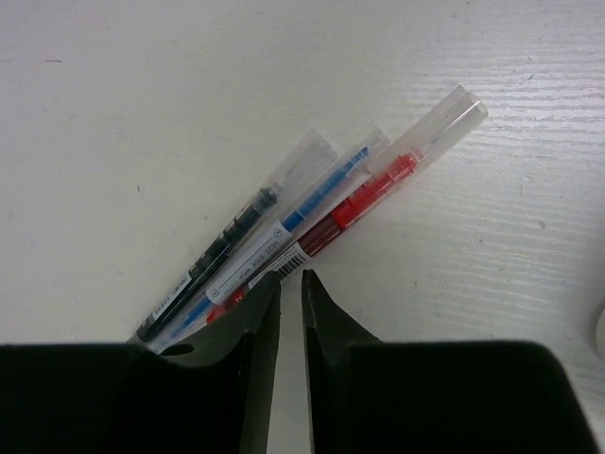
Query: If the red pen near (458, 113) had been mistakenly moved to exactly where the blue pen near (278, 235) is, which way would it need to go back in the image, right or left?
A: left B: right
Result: B
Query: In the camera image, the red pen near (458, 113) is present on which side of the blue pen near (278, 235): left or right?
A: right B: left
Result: A
